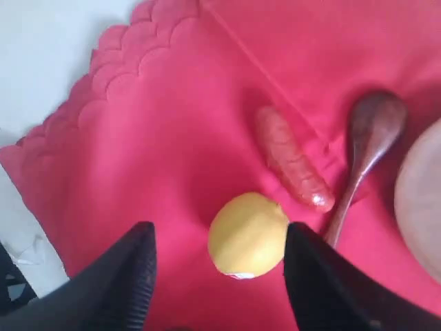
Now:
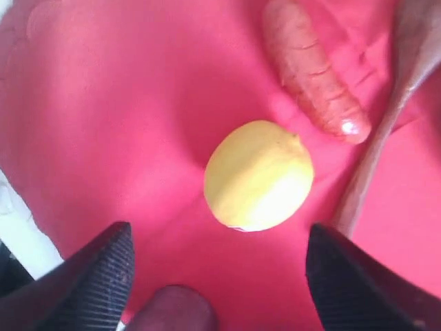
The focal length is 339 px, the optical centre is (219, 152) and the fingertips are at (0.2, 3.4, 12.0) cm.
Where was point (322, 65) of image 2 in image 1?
[297, 155]
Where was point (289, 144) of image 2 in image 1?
[272, 211]
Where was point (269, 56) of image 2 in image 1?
[258, 146]
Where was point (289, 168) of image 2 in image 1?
[272, 229]
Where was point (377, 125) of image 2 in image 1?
[339, 199]
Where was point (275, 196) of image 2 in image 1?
[261, 249]
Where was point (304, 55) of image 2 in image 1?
[284, 148]
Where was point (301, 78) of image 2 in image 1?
[281, 164]
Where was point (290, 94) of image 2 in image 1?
[274, 173]
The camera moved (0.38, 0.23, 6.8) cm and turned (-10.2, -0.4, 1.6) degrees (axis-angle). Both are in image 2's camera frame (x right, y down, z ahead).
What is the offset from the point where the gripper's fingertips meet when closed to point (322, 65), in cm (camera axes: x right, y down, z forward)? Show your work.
Match in image 1: (297, 155)
Lens distortion: small
With the camera's turn undone = (297, 155) rotated by (10.2, 0.4, -1.6) degrees = (300, 92)
Disparity in y = 92 − 65 = 27 px
Pixels from centre = 92 − 152 = -60 px
Depth = (focal length × move down − pixels from centre × move ahead) ÷ disparity = (339 × 0.23 − (-60) × 6.8) ÷ 27 = (77.97 − (-408)) ÷ 27 = 485.97 ÷ 27 = 18.0 cm
Right of the camera = (x − centre x) × depth ÷ focal length = (322 − 219) × 18.0 ÷ 339 = 5.5 cm
Down from the camera = (y − centre y) × depth ÷ focal length = (65 − 152) × 18.0 ÷ 339 = -4.6 cm
From the fingertips = (right, down, depth) − fingertips = (5.5, -4.6, 18.0) − (0.2, 3.4, 12.0) = (5.3, -8.0, 6.0) cm
Between the fingers? no
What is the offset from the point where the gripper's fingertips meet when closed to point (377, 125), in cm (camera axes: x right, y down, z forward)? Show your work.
Match in image 1: (339, 199)
Lens distortion: small
With the camera's turn undone = (339, 199) rotated by (10.2, 0.4, -1.6) degrees = (341, 135)
Disparity in x = 341 − 377 = -36 px
Pixels from centre = 341 − 219 = 122 px
Depth = (focal length × move right − pixels from centre × move ahead) ÷ disparity = (339 × 0.38 − 122 × 6.8) ÷ (-36) = (128.82 − 829.6) ÷ (-36) = -700.78 ÷ (-36) = 19.5 cm
Right of the camera = (x − centre x) × depth ÷ focal length = (377 − 219) × 19.5 ÷ 339 = 9.1 cm
Down from the camera = (y − centre y) × depth ÷ focal length = (125 − 152) × 19.5 ÷ 339 = -1.6 cm
From the fingertips = (right, down, depth) − fingertips = (9.1, -1.6, 19.5) − (0.2, 3.4, 12.0) = (8.9, -5.0, 7.5) cm
Between the fingers? no
